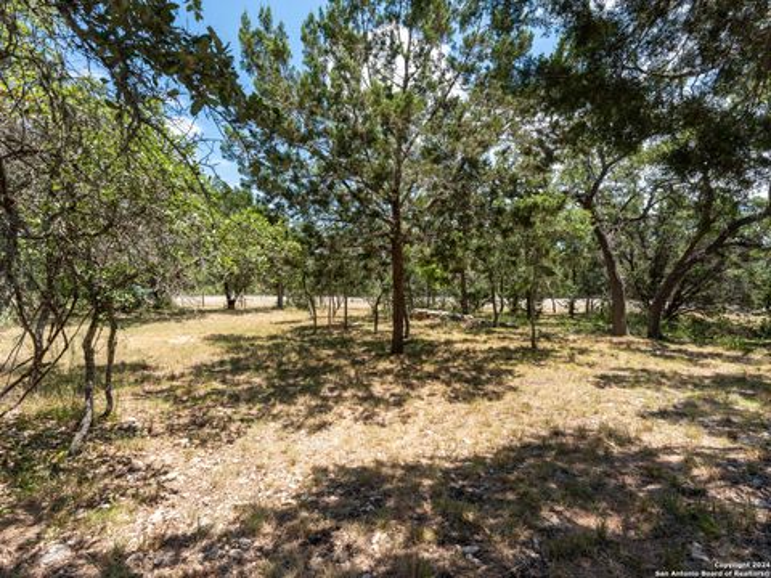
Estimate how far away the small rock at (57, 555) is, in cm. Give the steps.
Opposite edges: (39, 558), (71, 551)
Actual size: about 25.6 cm
Size in the image = sqrt((71 - 39)^2 + (558 - 551)^2) = 33 px
Focal length: about 370 px
Depth = focal length * actual size / size in the image = 370 * 25.6 / 33 = 287.0 cm
